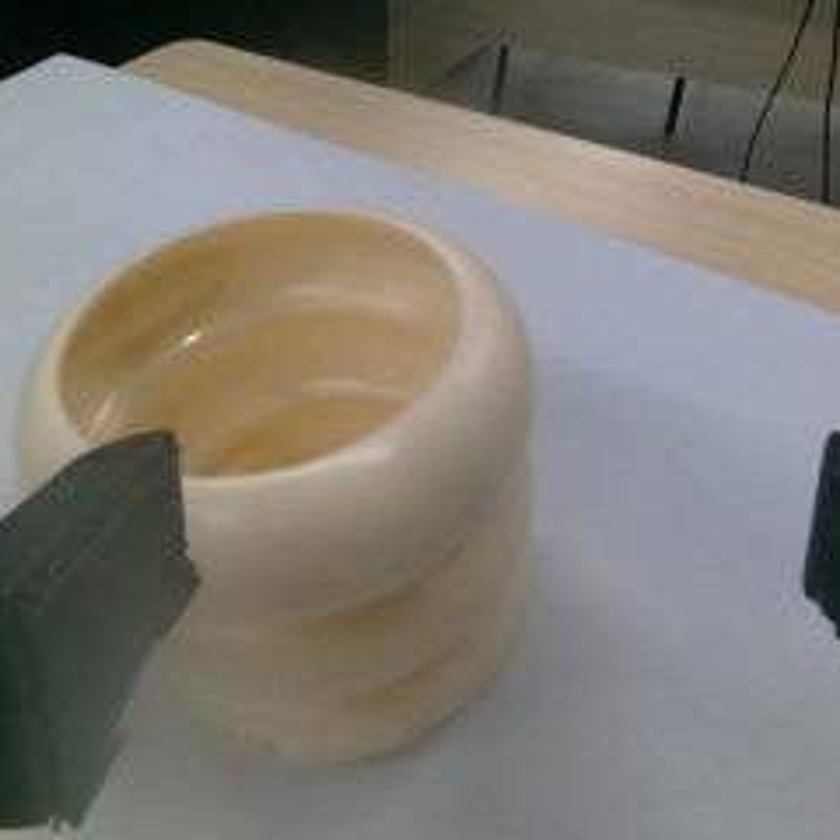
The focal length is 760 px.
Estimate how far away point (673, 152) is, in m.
1.617
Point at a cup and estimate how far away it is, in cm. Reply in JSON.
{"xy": [295, 474], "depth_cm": 12.2}
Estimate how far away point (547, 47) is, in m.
1.428
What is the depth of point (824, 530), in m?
0.090
